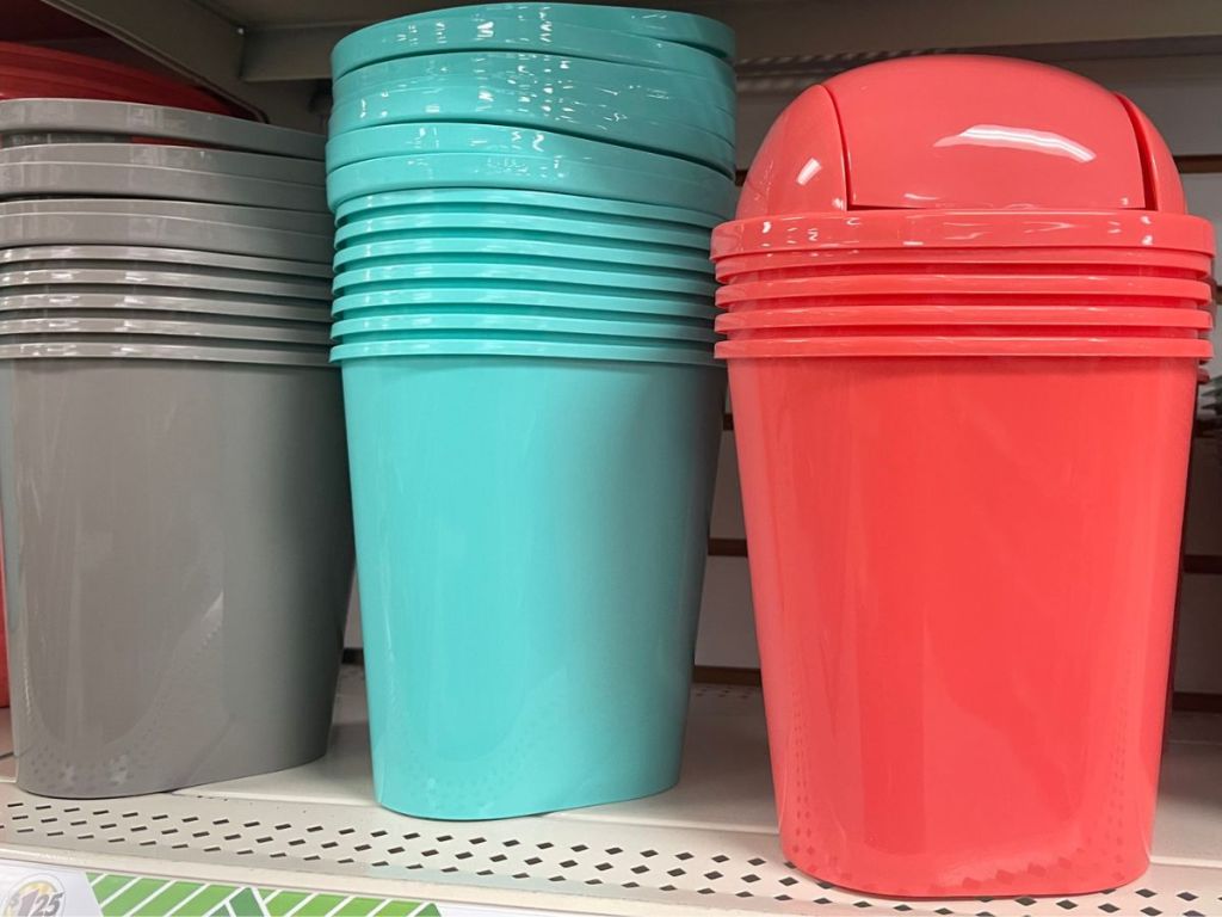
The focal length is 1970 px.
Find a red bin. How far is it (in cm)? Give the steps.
Position in the image: (964, 473)
Edges: (958, 57), (970, 896)
Apparent size = sqrt((970 - 958)^2 + (896 - 57)^2) = 839 px
Physical size ≈ 35.0 cm
Distance from the camera = focal length * physical size / apparent size = 1970 * 35.0 / 839 = 82.2 cm
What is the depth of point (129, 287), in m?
0.966
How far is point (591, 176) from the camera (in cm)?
93.0
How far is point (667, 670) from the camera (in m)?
0.986
